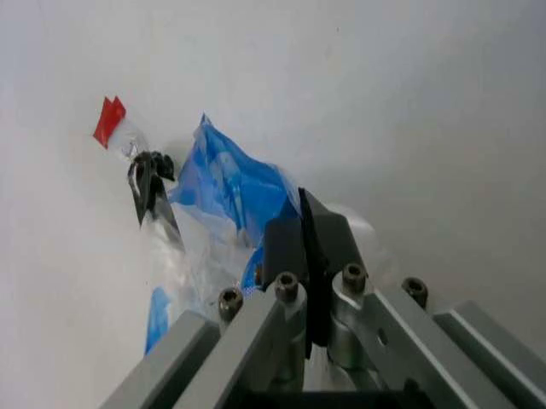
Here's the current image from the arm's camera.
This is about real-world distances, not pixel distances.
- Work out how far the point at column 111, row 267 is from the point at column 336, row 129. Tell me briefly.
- About 0.371 m apart.
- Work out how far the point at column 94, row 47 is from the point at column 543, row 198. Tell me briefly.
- About 0.547 m apart.
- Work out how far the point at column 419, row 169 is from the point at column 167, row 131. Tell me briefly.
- About 0.310 m apart.
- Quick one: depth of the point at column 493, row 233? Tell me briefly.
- The point at column 493, row 233 sits about 0.302 m away.
